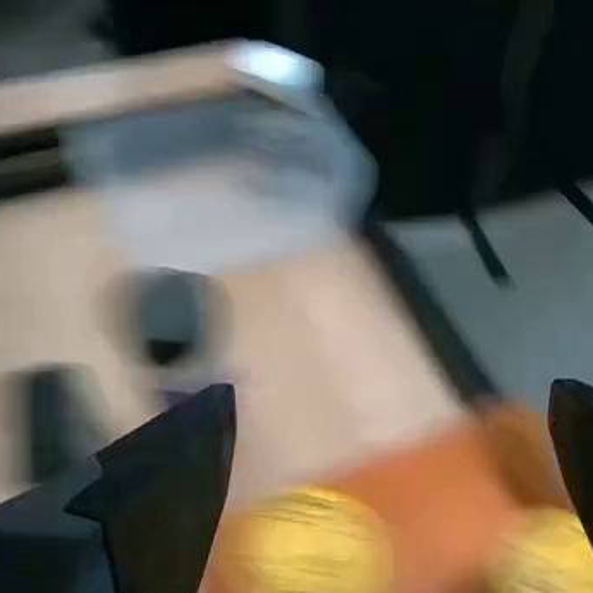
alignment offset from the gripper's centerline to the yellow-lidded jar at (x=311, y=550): Left: 1.9 cm / down: 8.8 cm.
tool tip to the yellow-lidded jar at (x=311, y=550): 10.4 cm.
